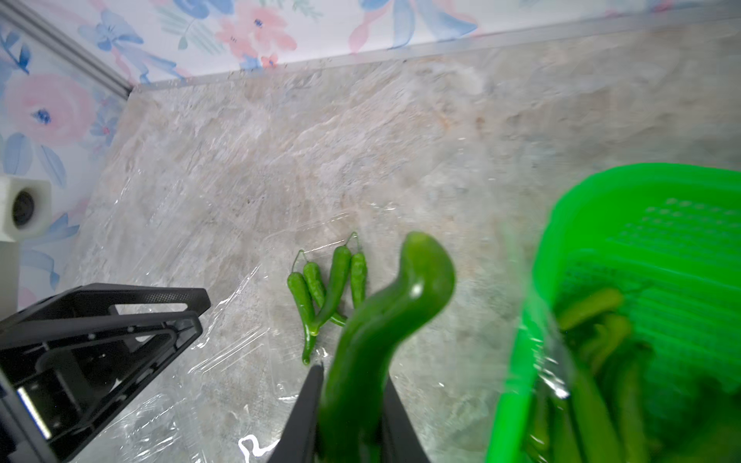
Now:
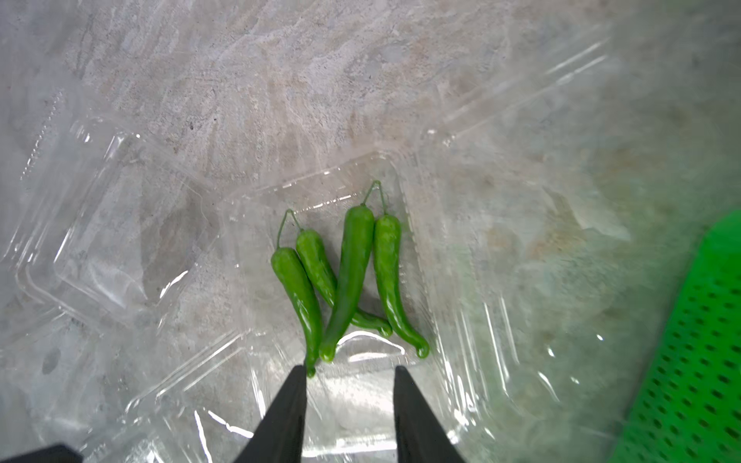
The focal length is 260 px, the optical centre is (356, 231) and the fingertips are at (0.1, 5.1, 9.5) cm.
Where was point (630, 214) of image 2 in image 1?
[508, 252]
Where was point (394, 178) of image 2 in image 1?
[366, 230]
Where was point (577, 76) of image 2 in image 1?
[470, 172]
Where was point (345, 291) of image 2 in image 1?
[330, 297]
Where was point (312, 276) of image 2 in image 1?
[311, 289]
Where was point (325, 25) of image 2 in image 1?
[330, 147]
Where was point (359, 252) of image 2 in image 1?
[340, 274]
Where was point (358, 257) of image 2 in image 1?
[339, 277]
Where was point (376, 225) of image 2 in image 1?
[352, 257]
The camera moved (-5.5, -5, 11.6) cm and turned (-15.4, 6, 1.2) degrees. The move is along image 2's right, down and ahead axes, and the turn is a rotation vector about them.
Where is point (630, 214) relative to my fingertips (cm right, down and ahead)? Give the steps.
In image 1: (508, 252)
Lens distortion: small
With the camera's turn undone = (508, 252) rotated by (15.4, -6, -1.2) degrees = (475, 179)
Disparity in x = 475 - 630 = -155 px
Pixels from centre = 475 - 356 = 119 px
Depth = (focal length · move right - pixels from centre · move ahead) / disparity = (260 · (-5.5) - 119 · 11.6) / (-155) = (-1430 - 1380.4) / (-155) = -2810.4 / (-155) = 18.1 cm
Right of the camera = (x - centre x) · depth / focal length = (630 - 356) · 18.1 / 260 = 19.1 cm
Down from the camera = (y - centre y) · depth / focal length = (214 - 231) · 18.1 / 260 = -1.2 cm
From the fingertips = (right, down, depth) - fingertips = (19.1, -1.2, 18.1) - (0.1, 5.1, 9.5) = (19.0, -6.3, 8.6) cm
Between the fingers? no
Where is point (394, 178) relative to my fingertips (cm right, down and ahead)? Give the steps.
In image 1: (366, 230)
Lens distortion: small
With the camera's turn undone = (366, 230) rotated by (15.4, -6, -1.2) degrees = (338, 158)
Disparity in x = 338 - 394 = -56 px
Pixels from centre = 338 - 356 = -18 px
Depth = (focal length · move right - pixels from centre · move ahead) / disparity = (260 · (-5.5) - (-18) · 11.6) / (-56) = (-1430 - (-208.8)) / (-56) = -1221.2 / (-56) = 21.8 cm
Right of the camera ≈ 3.1 cm
Down from the camera ≈ -4.2 cm
From the fingertips = (right, down, depth) - fingertips = (3.1, -4.2, 21.8) - (0.1, 5.1, 9.5) = (3.0, -9.3, 12.3) cm
Between the fingers? no
